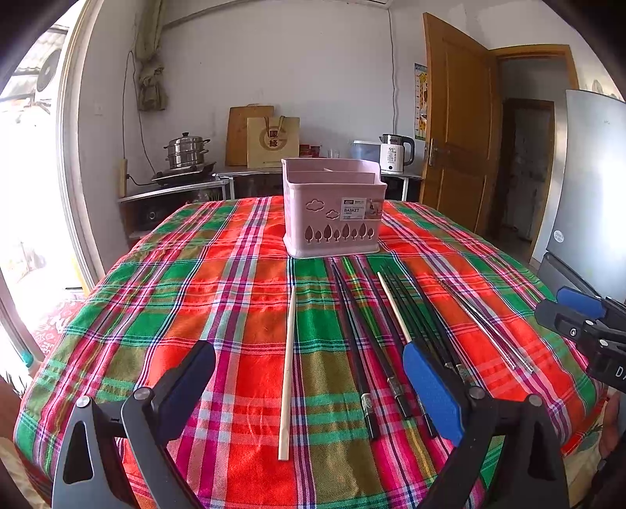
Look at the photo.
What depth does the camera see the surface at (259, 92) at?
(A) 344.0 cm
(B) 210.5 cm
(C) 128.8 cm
(C)
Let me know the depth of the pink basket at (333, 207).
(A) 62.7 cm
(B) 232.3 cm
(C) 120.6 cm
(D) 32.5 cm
(D)
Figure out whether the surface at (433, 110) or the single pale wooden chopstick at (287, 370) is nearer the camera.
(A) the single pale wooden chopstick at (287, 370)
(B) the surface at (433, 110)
(A)
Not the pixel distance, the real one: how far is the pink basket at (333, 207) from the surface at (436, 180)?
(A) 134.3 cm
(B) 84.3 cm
(A)
